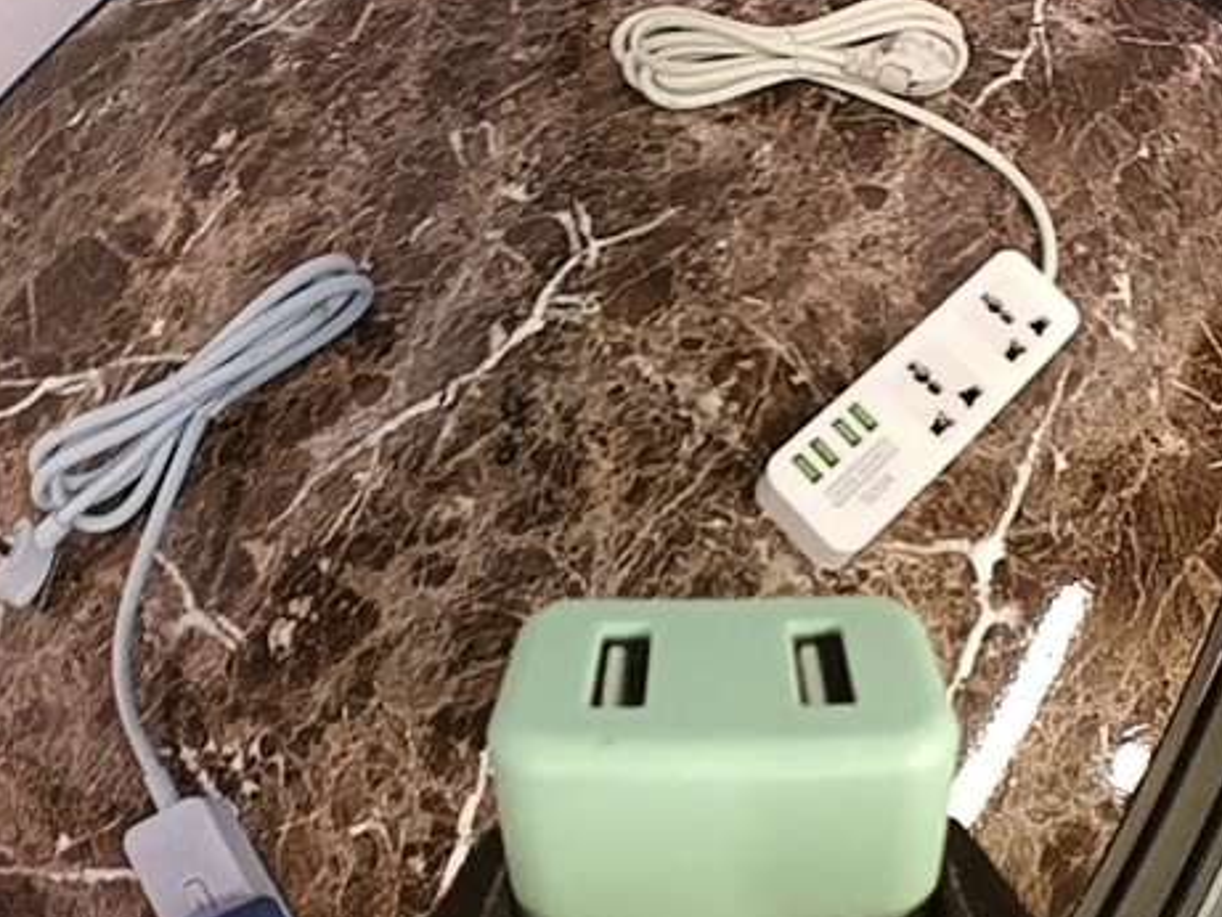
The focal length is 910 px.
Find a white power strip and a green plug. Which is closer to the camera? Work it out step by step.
White power strip: at (884, 438), depth ≈ 34.9 cm
Green plug: at (724, 769), depth ≈ 6.8 cm
Comparison: 6.8 < 34.9
Answer: green plug
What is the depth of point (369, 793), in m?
0.310
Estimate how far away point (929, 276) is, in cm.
41.4
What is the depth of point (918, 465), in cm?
34.6
